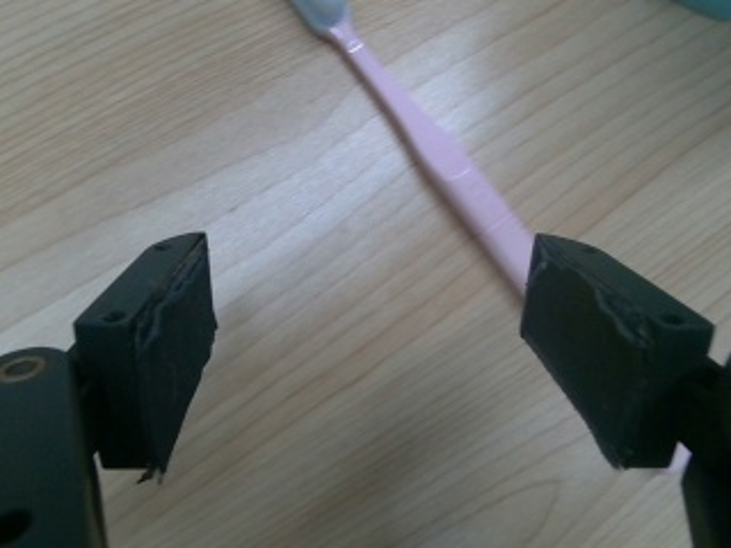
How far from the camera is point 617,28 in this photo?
0.549 ft

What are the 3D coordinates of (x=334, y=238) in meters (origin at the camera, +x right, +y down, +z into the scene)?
(-0.009, -0.010, 0.142)

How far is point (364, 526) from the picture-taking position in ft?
0.44

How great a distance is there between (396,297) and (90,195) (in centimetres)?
8.9

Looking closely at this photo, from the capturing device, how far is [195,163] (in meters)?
0.14

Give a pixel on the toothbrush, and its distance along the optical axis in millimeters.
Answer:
[448, 160], 148 millimeters

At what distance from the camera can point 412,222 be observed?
0.15m

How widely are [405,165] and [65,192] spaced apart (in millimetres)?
96

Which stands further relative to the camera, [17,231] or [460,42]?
[460,42]

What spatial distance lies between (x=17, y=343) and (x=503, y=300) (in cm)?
13.4

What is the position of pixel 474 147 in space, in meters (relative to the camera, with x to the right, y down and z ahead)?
(0.033, -0.039, 0.153)

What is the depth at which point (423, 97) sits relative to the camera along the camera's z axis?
15.2 cm

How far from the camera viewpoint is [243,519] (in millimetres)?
128

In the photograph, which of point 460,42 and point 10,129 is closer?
point 10,129

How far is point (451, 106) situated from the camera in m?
0.15

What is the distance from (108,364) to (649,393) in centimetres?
7.8

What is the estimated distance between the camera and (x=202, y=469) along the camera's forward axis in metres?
0.13
